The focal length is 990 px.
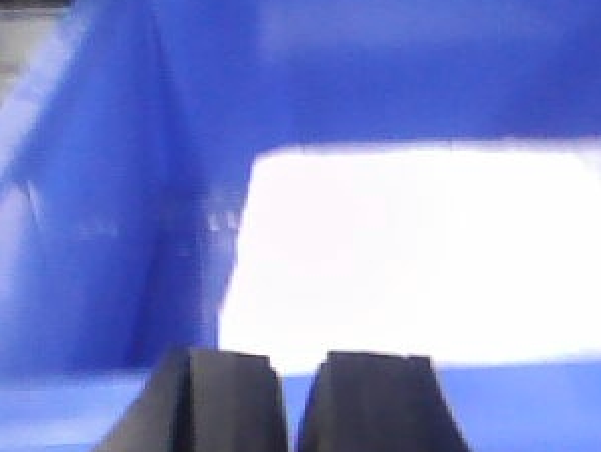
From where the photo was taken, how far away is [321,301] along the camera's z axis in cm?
38.7

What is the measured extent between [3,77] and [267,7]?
20.65 inches

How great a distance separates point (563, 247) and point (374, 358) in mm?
332

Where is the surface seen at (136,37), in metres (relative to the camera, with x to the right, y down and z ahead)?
(-0.093, -0.106, 0.556)

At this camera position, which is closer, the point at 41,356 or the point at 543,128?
the point at 41,356

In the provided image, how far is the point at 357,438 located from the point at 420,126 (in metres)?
0.549

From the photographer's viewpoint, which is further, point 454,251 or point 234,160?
point 234,160

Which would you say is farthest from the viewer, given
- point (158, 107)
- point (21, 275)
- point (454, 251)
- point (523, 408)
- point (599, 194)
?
point (158, 107)

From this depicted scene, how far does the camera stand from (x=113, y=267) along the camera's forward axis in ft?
1.485

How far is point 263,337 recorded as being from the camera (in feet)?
1.186

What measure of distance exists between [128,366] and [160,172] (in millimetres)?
180

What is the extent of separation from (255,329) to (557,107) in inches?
13.52

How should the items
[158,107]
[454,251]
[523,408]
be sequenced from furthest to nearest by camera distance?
[158,107] → [454,251] → [523,408]

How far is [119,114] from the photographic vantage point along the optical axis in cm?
48.8

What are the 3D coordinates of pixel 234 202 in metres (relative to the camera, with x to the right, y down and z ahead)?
(-0.042, -0.015, 0.632)

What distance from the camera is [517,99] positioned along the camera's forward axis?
63.3cm

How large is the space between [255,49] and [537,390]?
458mm

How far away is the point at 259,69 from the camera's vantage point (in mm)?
618

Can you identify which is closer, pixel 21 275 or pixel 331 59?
pixel 21 275

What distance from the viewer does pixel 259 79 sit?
621 millimetres

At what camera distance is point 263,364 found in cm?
11.2

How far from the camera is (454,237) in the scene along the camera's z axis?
0.441 meters

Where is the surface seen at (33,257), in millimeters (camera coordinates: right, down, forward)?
(-83, 10, 307)
